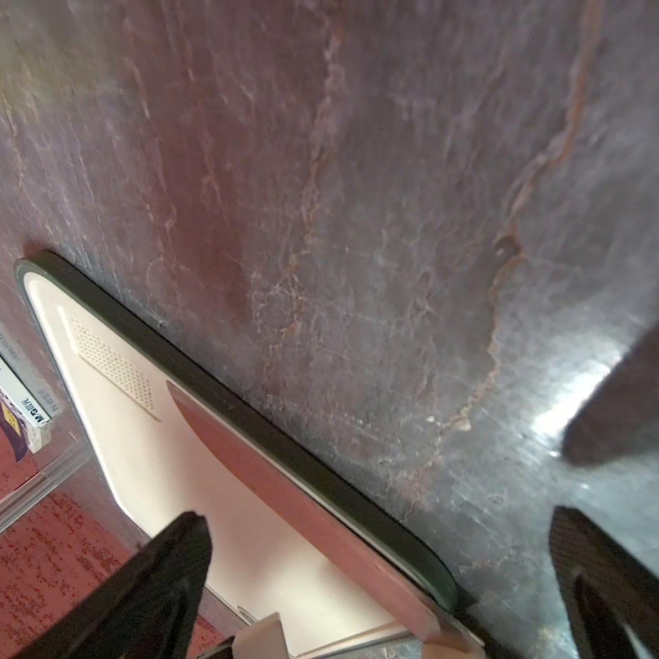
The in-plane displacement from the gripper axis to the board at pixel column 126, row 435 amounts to 0.19 m to the left and 0.10 m down.
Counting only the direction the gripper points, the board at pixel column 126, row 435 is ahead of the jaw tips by 0.15 m.
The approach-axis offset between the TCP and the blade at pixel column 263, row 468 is 0.07 m.
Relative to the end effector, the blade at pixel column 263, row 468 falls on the left.
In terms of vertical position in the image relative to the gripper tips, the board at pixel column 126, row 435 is further up.
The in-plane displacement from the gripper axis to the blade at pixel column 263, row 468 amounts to 0.05 m to the left and 0.05 m down.
